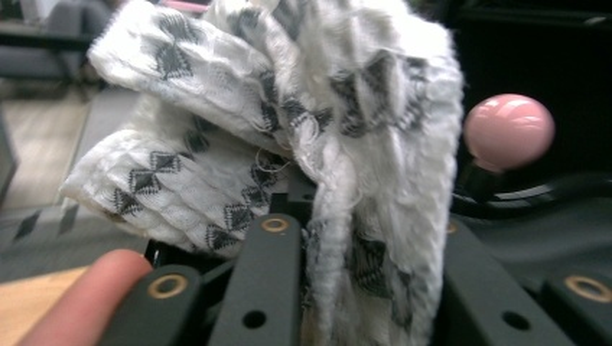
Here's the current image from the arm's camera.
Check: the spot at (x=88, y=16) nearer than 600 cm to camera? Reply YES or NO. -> YES
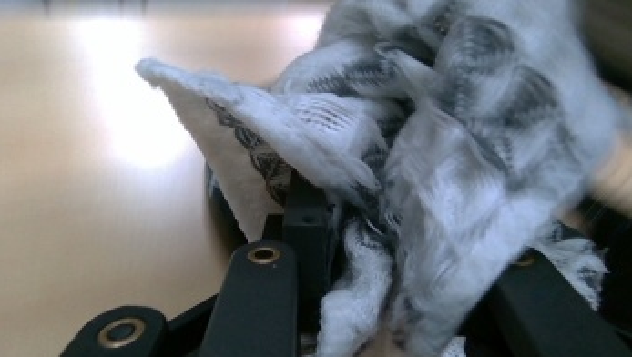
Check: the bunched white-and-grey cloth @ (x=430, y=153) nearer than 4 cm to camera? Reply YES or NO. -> NO
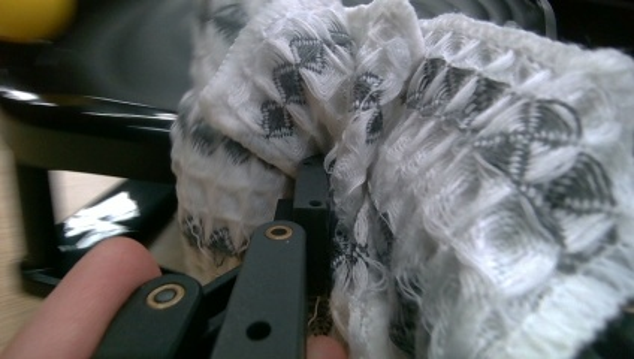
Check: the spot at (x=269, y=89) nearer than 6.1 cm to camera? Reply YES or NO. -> NO
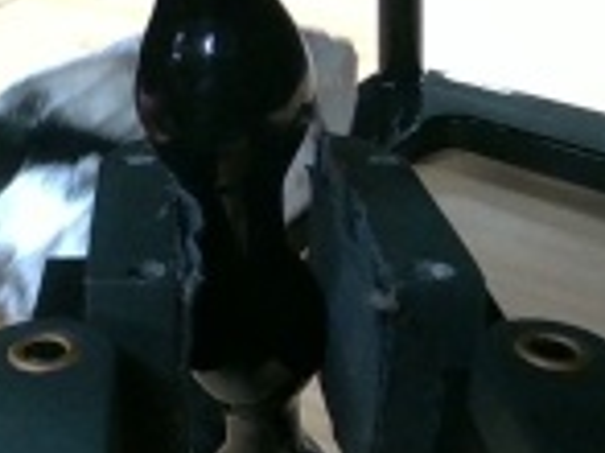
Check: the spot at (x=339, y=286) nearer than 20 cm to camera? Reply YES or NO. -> YES
